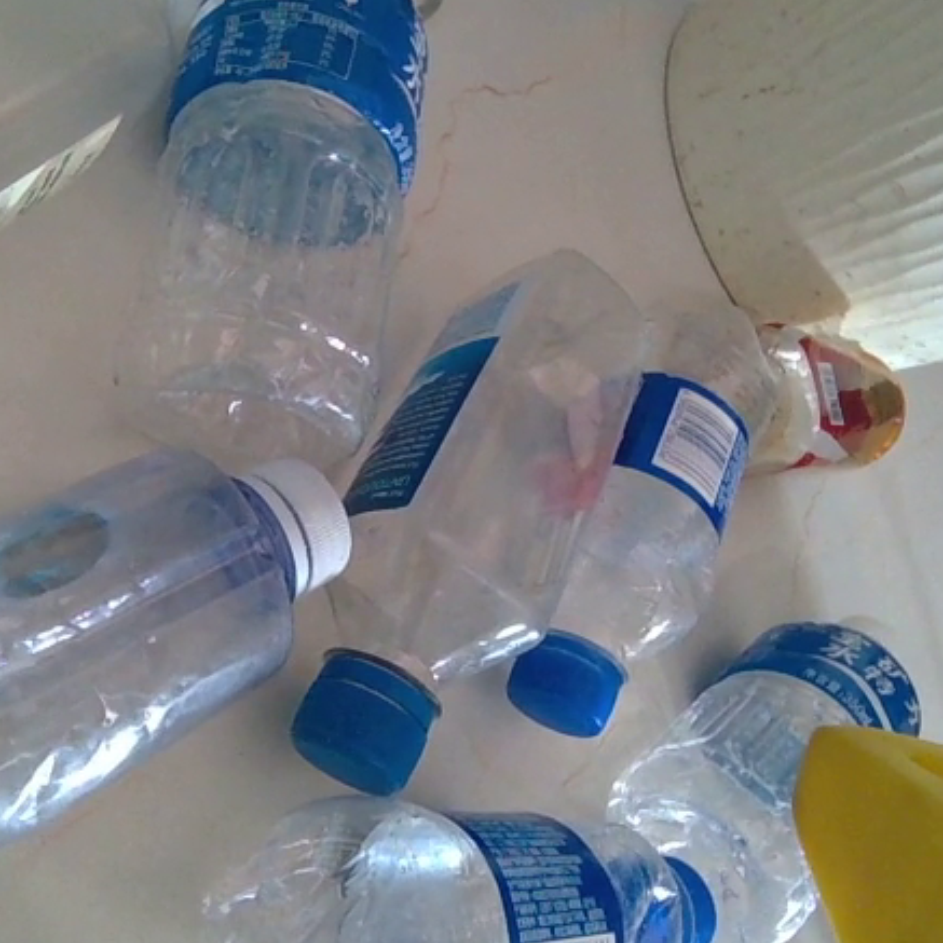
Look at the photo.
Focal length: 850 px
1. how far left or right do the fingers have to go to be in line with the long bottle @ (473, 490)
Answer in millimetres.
To line the gripper up with the long bottle @ (473, 490), it needs to move 26 mm right.
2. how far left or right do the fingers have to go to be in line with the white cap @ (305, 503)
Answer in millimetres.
To line the gripper up with the white cap @ (305, 503), it needs to move 14 mm left.
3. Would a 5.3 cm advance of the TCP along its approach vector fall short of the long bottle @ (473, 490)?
yes
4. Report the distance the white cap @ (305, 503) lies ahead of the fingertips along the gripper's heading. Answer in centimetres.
To be level with the white cap @ (305, 503), the gripper must still advance 9.6 cm.
